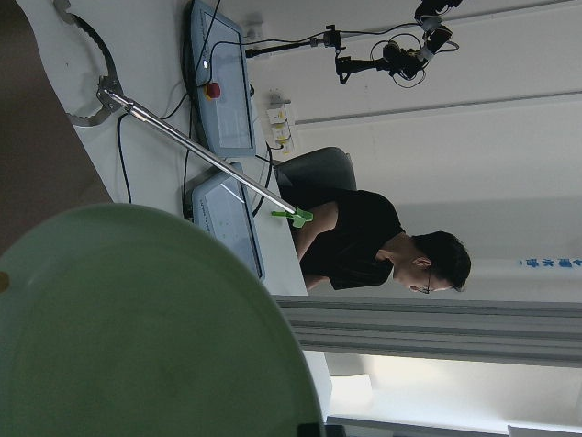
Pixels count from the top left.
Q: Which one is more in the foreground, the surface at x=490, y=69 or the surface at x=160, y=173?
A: surface at x=160, y=173
